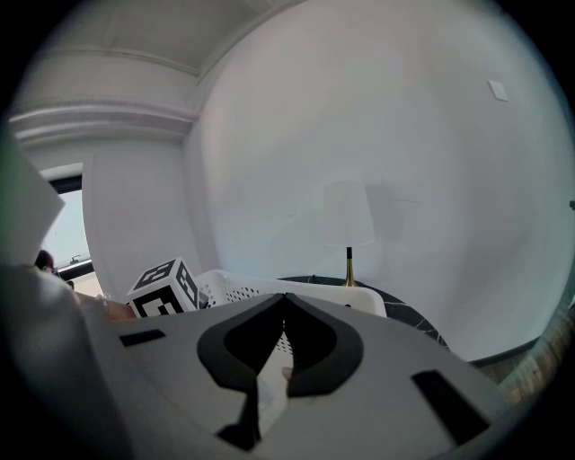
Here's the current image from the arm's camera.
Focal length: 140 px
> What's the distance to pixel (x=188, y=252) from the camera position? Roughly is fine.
50 in
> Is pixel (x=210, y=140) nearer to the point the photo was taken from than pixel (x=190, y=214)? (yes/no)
yes
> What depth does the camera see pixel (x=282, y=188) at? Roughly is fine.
24 in
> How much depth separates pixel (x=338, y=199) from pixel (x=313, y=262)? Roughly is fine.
9 in
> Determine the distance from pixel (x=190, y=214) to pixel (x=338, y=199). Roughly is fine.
57 in
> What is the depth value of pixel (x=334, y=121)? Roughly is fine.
17 in
